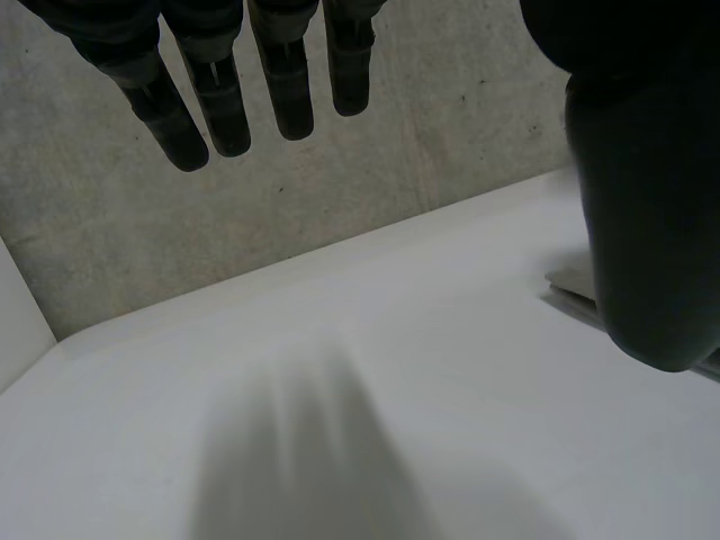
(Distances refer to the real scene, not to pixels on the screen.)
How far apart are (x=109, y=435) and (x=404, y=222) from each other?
18.75 inches

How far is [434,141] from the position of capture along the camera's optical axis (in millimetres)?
678

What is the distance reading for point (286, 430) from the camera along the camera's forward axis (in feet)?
0.848

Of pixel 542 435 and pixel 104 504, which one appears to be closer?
pixel 542 435

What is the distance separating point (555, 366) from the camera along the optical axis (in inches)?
9.29

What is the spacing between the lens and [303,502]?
0.200 metres

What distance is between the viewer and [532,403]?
21.4 cm

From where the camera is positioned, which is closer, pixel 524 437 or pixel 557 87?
pixel 524 437

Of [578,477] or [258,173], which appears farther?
[258,173]

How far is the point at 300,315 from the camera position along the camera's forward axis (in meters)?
0.431

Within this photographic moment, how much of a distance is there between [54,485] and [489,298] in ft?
1.071

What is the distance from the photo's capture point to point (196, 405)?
1.079 ft

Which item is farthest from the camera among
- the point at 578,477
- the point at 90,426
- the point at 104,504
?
the point at 90,426

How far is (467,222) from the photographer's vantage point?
22.32 inches

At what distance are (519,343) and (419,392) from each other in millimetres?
70

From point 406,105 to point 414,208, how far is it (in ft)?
0.507

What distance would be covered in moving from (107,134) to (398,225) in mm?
415

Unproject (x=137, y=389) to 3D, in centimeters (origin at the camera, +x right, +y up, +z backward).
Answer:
(-19.5, -10.2, -38.3)

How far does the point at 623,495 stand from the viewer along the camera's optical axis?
6.10 inches

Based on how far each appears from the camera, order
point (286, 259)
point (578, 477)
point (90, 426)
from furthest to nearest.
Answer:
point (286, 259)
point (90, 426)
point (578, 477)

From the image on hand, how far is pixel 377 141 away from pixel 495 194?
201mm

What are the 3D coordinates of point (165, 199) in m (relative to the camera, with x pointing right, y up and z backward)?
(-0.268, 0.102, -0.604)

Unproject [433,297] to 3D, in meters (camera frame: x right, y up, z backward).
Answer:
(0.061, -0.020, -0.371)
